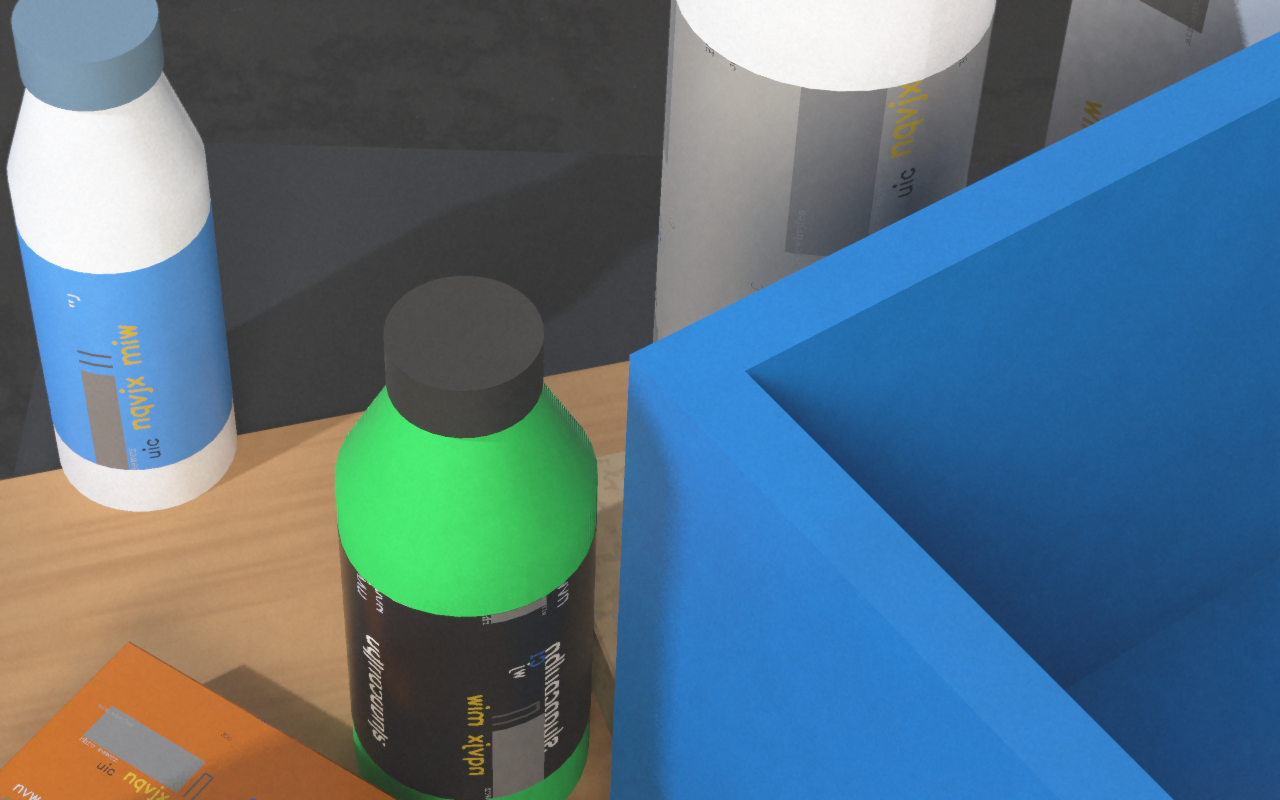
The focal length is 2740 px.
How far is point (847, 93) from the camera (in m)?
0.563
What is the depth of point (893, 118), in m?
0.570
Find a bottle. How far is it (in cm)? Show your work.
Position in the image: (468, 557)
Edges: (338, 537), (596, 537)
Size in the image = 596 − 338 = 258 px
True size ≈ 5.1 cm
Depth = focal length × true size ÷ size in the image = 2740 × 5.1 ÷ 258 = 54.2 cm
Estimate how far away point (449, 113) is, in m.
1.788
